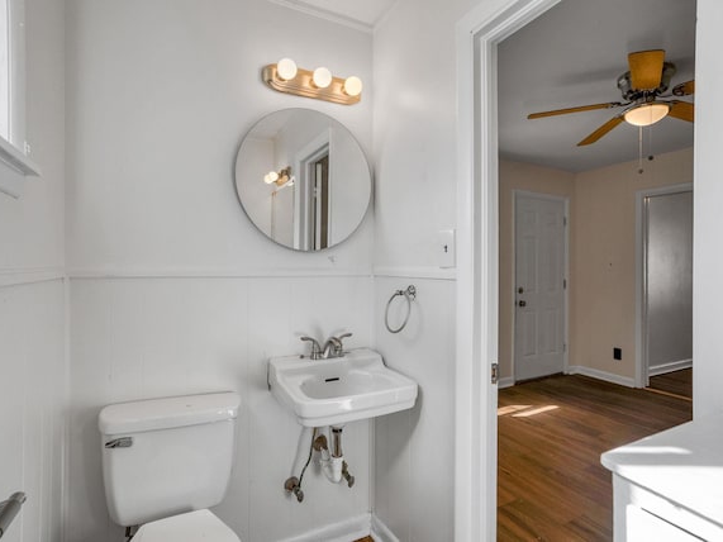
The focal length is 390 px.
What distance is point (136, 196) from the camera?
1503mm

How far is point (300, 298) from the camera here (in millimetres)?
1778

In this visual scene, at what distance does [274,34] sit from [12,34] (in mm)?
1088

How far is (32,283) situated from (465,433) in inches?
52.5

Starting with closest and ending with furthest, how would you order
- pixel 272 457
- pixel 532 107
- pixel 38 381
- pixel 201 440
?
pixel 38 381, pixel 201 440, pixel 272 457, pixel 532 107

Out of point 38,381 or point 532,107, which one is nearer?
point 38,381

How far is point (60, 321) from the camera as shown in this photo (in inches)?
52.2

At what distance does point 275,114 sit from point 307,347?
3.42 ft

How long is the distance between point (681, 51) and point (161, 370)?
9.70ft

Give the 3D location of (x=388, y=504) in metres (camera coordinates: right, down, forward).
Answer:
(0.12, 1.07, 1.77)

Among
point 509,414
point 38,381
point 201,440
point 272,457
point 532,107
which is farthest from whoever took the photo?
point 509,414

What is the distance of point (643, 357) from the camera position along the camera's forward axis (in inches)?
156

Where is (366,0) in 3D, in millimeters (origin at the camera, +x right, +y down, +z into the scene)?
(23, -1203, 1729)

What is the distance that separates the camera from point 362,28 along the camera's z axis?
190 centimetres

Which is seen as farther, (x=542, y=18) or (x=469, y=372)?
(x=542, y=18)

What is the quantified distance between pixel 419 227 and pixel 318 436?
103 centimetres

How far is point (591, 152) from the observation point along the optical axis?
3.71 m

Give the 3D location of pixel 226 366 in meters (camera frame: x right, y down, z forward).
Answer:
(-0.56, 0.40, 1.63)

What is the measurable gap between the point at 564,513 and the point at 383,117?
7.24 feet

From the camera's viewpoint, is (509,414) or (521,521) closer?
(521,521)

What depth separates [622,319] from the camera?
4.09m

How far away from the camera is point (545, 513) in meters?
2.01

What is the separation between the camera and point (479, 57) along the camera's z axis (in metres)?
1.29
